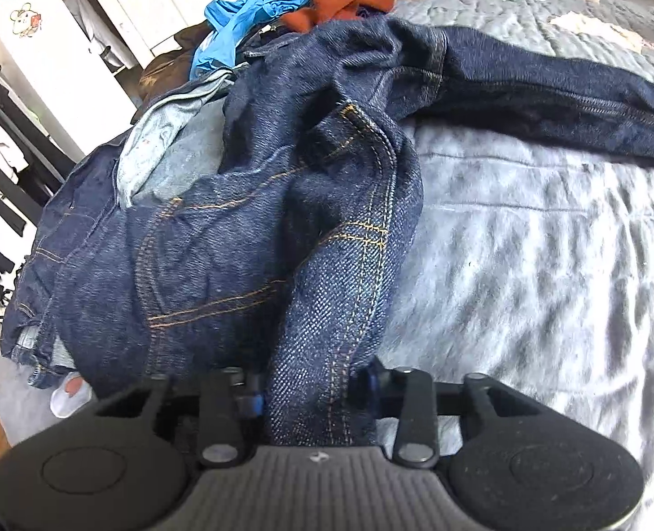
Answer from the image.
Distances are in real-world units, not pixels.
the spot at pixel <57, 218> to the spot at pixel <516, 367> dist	56.0 centimetres
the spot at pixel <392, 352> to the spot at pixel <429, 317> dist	2.7 centimetres
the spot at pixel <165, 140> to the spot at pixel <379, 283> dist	45.1 centimetres
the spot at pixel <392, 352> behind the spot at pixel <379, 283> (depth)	3.9 centimetres
